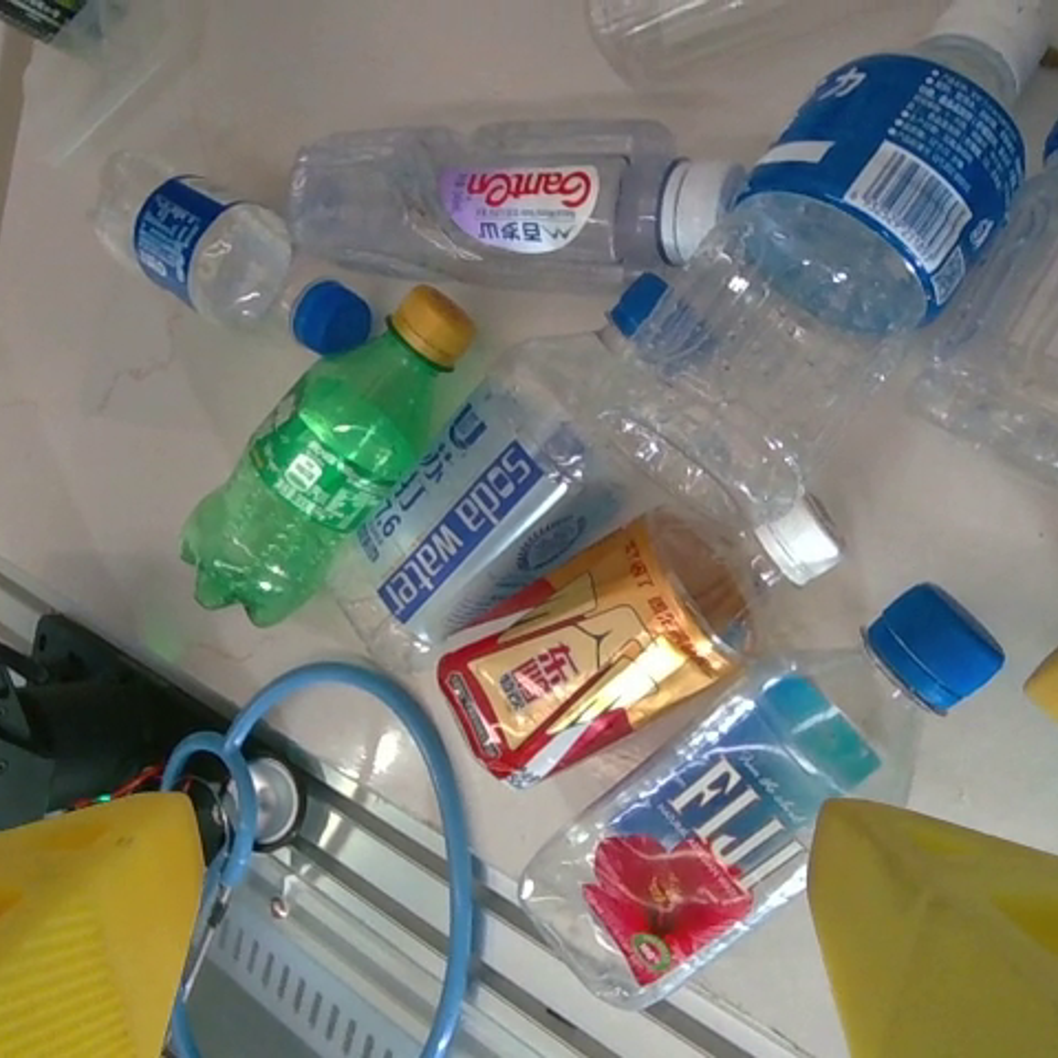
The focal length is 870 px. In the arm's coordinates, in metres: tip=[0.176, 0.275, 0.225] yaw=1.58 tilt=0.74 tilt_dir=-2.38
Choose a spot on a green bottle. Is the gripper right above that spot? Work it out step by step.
Green bottle: at (311, 463)
Going straight down, the gripper lands at: (854, 670)
Offset right in the picture ≈ -0.183 m
Offset up in the picture ≈ 0.070 m
Picture right, in the arm's axes = (cos(yaw), sin(yaw)) = (cos(1.58), sin(1.58)) = (-0.009, 1.000)
Picture up, in the arm's axes = (-sin(yaw), cos(yaw)) = (-1.000, -0.009)
Move = offset right · picture right + offset up · picture up = -0.183 · (-0.009, 1.000) + 0.070 · (-1.000, -0.009) = (-0.068, -0.184) m
New position = tip + move = (0.176, 0.275) + (-0.068, -0.184) = (0.108, 0.091) m
Distance to move = √((-0.068)² + (-0.184)²) = 0.196 m
Lined up (within 0.02 m)? 0.196 ≥ 0.02, so no
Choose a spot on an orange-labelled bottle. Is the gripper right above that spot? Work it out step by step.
Orange-labelled bottle: at (598, 640)
Going straight down, the gripper lands at: (854, 670)
Offset right in the picture ≈ -0.065 m
Offset up in the picture ≈ 0.010 m
Picture right, in the arm's axes = (cos(yaw), sin(yaw)) = (cos(1.58), sin(1.58)) = (-0.009, 1.000)
Picture up, in the arm's axes = (-sin(yaw), cos(yaw)) = (-1.000, -0.009)
Move = offset right · picture right + offset up · picture up = -0.065 · (-0.009, 1.000) + 0.010 · (-1.000, -0.009) = (-0.009, -0.065) m
New position = tip + move = (0.176, 0.275) + (-0.009, -0.065) = (0.167, 0.210) m
Distance to move = √((-0.009)² + (-0.065)²) = 0.066 m
Lined up (within 0.02 m)? 0.066 ≥ 0.02, so no
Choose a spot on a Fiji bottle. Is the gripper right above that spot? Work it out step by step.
Fiji bottle: at (741, 827)
Going straight down, the gripper lands at: (854, 670)
Offset right in the picture ≈ -0.023 m
Offset up in the picture ≈ -0.042 m
Picture right, in the arm's axes = (cos(yaw), sin(yaw)) = (cos(1.58), sin(1.58)) = (-0.009, 1.000)
Picture up, in the arm's axes = (-sin(yaw), cos(yaw)) = (-1.000, -0.009)
Move = offset right · picture right + offset up · picture up = -0.023 · (-0.009, 1.000) + (-0.042) · (-1.000, -0.009) = (0.042, -0.023) m
New position = tip + move = (0.176, 0.275) + (0.042, -0.023) = (0.218, 0.252) m
Distance to move = √(0.042² + (-0.023)²) = 0.048 m
Lined up (within 0.02 m)? 0.048 ≥ 0.02, so no
